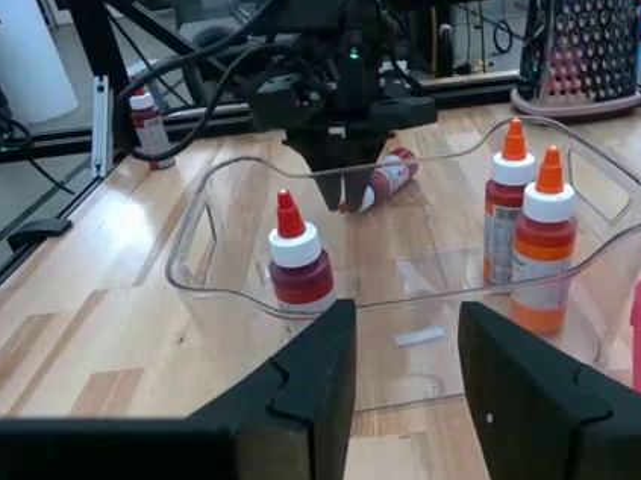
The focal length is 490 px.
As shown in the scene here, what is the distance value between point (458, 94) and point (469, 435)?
59.4 cm

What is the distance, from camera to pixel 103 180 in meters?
0.68

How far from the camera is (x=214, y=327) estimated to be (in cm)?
25.7

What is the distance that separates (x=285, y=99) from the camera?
0.37 meters

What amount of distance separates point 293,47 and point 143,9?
16.88 inches

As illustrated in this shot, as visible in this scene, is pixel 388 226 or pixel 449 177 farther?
pixel 449 177

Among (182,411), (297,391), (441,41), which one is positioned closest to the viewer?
(297,391)

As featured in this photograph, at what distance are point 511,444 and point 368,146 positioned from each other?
0.35m

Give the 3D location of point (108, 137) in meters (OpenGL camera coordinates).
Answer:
(-0.297, 0.145, -0.716)

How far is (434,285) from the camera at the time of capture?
1.231 ft

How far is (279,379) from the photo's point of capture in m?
0.07

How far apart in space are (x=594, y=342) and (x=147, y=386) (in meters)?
0.29

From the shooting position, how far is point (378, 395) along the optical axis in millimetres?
291

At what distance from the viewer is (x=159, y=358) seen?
0.35 meters

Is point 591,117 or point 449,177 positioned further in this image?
point 591,117

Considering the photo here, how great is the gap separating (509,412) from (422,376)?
22.7 cm

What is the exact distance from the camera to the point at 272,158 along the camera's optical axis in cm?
65.7

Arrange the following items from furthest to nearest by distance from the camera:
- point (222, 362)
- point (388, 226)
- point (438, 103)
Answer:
point (438, 103), point (388, 226), point (222, 362)

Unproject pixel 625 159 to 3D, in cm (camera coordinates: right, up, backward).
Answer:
(33.1, 8.7, -50.4)

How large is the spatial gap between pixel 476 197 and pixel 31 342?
0.40m

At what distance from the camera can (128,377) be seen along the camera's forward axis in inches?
13.43

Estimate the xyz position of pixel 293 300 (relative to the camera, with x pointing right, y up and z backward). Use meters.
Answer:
(-0.014, -0.032, -0.263)

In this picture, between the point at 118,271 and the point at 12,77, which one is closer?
the point at 118,271
